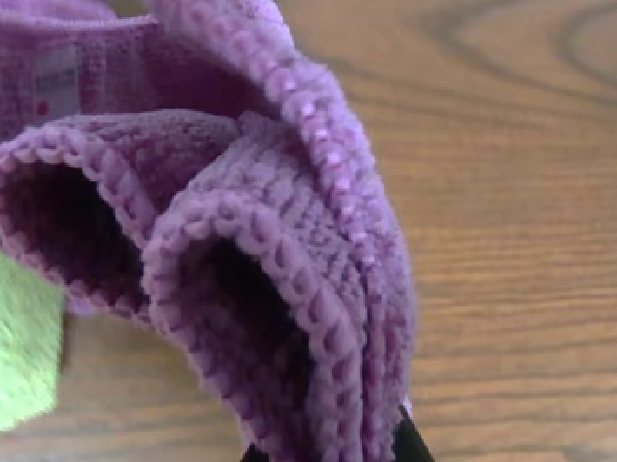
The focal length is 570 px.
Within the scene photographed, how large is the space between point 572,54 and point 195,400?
0.989 ft

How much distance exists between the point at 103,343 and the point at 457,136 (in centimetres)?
20.5

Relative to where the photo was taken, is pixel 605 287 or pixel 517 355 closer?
pixel 517 355

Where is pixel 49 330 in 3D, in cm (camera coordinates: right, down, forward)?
(-8.8, 3.4, 19.6)

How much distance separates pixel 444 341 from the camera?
284 mm

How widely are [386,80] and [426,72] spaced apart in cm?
2.7

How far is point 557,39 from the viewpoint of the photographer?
34.4 centimetres

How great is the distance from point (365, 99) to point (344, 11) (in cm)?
5.0

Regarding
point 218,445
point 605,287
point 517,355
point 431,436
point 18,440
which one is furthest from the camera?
point 605,287

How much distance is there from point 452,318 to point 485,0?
0.627 ft

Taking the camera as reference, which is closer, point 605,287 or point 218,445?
point 218,445

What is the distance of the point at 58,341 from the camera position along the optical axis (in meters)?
0.201

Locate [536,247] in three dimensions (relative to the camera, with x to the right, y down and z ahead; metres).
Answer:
(0.128, 0.009, 0.312)

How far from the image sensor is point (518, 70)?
32.9 centimetres

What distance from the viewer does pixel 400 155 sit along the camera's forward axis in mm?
292

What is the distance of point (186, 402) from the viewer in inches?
9.44

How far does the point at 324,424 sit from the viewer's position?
0.063m

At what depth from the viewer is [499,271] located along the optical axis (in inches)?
11.86

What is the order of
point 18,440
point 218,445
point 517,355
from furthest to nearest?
point 517,355 > point 218,445 > point 18,440

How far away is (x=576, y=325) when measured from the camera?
313 millimetres

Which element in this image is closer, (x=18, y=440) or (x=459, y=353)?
(x=18, y=440)

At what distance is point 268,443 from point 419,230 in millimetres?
234

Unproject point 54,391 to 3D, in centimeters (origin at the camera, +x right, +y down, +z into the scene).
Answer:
(-9.0, 5.7, 20.7)
